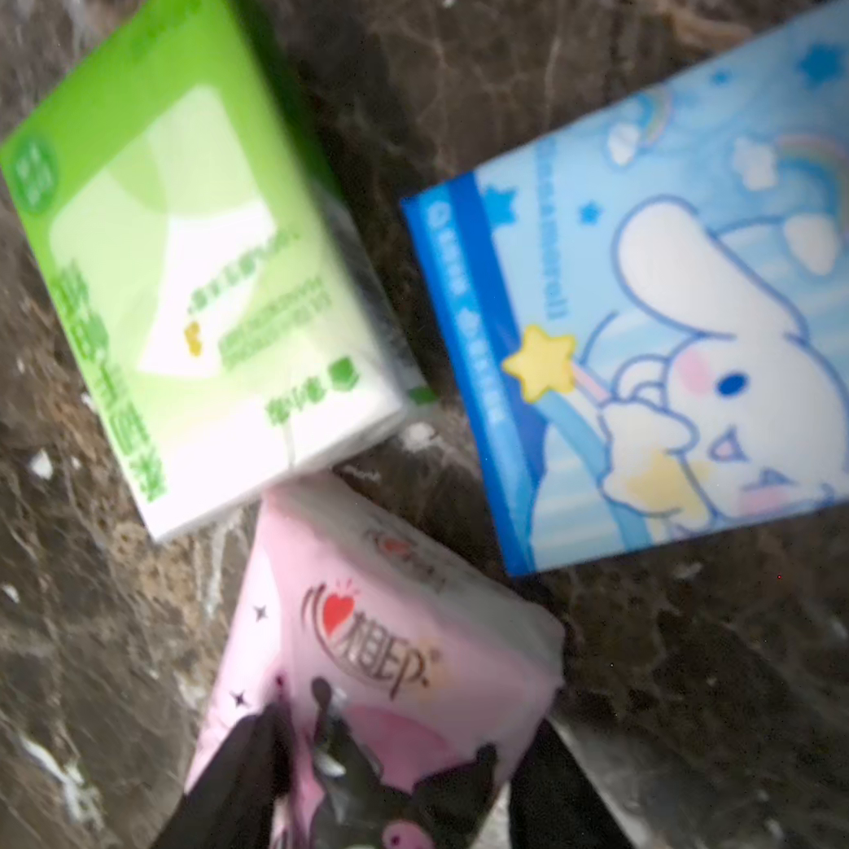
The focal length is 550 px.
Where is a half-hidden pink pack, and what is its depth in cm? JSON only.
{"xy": [405, 658], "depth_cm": 8.1}
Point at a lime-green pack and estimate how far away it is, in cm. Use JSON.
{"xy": [216, 291], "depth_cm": 8.3}
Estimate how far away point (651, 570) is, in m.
0.095
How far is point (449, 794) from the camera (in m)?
0.081
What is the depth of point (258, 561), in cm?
8.9
